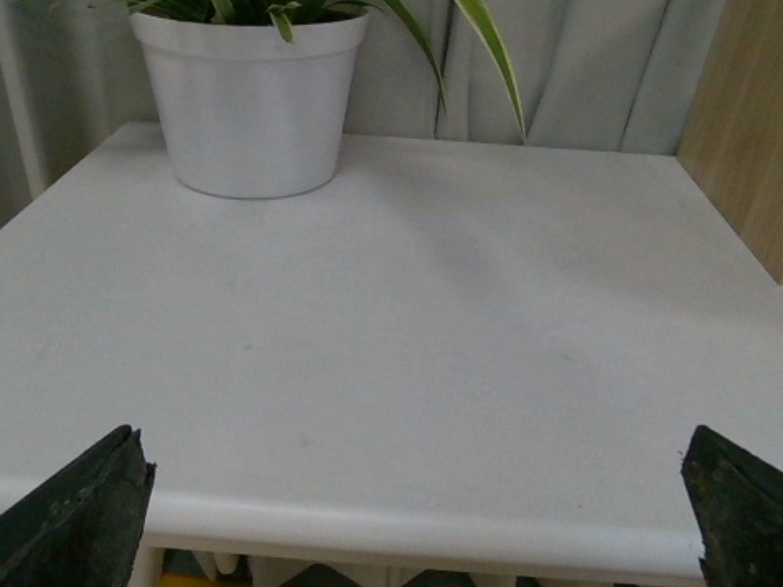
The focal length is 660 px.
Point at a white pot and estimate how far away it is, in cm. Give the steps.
Pixel: (251, 103)
Edge pixels: (157, 105), (345, 107)
Span in pixels = √((345 - 157)² + (107 - 105)²) = 188 px
True span ≈ 14.6 cm
Distance = focal length × true span / span in pixels = 660 × 14.6 / 188 = 51.3 cm
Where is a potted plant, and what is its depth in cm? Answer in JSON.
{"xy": [246, 28], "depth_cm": 43.0}
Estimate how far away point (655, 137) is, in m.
0.652
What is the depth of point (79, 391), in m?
0.332
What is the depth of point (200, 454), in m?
0.299
